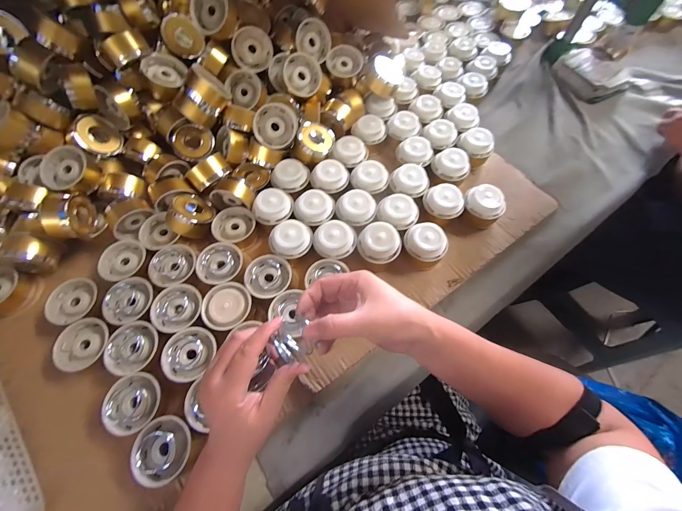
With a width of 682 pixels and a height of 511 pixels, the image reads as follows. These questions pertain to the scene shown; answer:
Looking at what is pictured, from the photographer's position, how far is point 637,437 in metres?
0.274

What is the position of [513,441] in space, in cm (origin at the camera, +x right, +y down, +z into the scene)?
(18.9, 20.4, 32.7)

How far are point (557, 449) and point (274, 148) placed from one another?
0.543 metres

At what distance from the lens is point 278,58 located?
1.758 feet

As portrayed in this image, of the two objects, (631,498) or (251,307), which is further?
(251,307)

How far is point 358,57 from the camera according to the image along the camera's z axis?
0.565 meters

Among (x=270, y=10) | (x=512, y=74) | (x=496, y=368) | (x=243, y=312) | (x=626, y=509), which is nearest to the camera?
(x=626, y=509)

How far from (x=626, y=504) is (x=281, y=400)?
26.9 cm

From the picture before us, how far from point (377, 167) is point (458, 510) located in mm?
439

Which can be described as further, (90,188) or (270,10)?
(270,10)

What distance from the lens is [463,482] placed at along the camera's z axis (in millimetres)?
245

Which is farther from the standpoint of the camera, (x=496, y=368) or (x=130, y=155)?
(x=130, y=155)

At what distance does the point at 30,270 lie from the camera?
17.52 inches

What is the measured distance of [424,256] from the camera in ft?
1.487

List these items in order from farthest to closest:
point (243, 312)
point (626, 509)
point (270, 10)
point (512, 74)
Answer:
point (512, 74)
point (270, 10)
point (243, 312)
point (626, 509)

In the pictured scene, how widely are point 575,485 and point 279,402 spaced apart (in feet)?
0.840

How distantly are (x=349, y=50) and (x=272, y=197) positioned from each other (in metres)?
0.331

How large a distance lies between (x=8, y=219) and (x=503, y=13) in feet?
3.589

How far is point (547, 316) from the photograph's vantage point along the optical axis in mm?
1057

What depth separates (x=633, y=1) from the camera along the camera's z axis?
0.550 metres

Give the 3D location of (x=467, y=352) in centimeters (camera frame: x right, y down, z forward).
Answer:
(12.6, 9.6, 29.6)

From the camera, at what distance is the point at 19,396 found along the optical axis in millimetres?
398

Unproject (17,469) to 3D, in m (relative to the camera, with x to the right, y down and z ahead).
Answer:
(-0.367, 0.243, 0.339)
